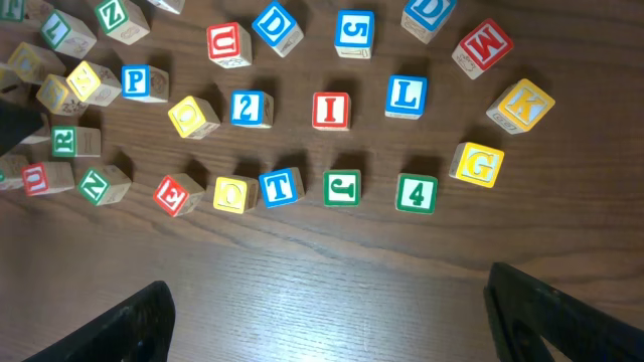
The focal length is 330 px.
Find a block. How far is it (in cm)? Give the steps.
Location: (524, 104)
Edge pixels: (504, 91), (536, 123)
Span in pixels = sqrt((536 - 504)^2 + (123 - 91)^2) = 45 px
Real span: about 3.4 cm
Distance from the camera = focal length * real span / span in pixels = 330 * 3.4 / 45 = 24.9 cm
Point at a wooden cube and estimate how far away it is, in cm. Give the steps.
Location: (193, 116)
Edge pixels: (181, 100), (205, 135)
Span in pixels = sqrt((205 - 181)^2 + (135 - 100)^2) = 42 px
Real span: about 3.8 cm
Distance from the camera = focal length * real span / span in pixels = 330 * 3.8 / 42 = 29.9 cm
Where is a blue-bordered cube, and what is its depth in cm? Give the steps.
Location: (356, 20)
Edge pixels: (335, 34), (372, 34)
Span in pixels = 372 - 335 = 37 px
Real span: about 3.1 cm
Distance from the camera = focal length * real span / span in pixels = 330 * 3.1 / 37 = 27.6 cm
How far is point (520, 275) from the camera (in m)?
0.082
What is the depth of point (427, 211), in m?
0.267
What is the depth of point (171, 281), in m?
0.349
